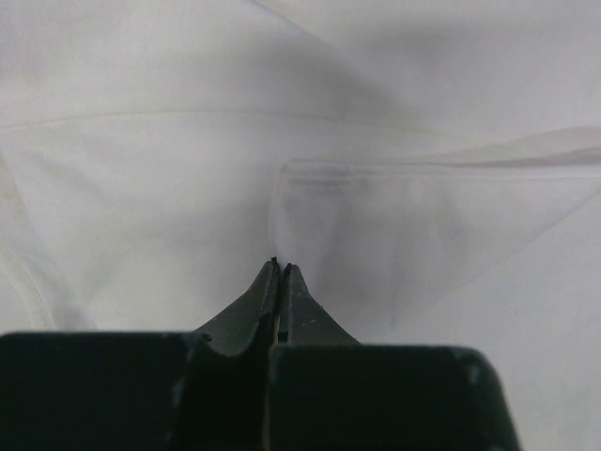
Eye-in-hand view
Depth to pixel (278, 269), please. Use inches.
5.4 inches.
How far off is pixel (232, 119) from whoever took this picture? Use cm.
14.0 centimetres.
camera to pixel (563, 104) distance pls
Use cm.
16.3 centimetres.
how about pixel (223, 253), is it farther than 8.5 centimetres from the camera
Yep.
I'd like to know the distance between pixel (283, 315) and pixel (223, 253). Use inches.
2.6 inches.
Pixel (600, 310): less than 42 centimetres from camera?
Yep.
